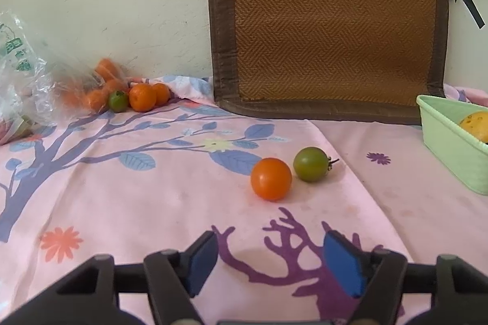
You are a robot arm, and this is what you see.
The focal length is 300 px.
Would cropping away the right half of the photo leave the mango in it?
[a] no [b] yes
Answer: [a] no
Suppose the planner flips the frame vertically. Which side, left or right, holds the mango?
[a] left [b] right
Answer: [b] right
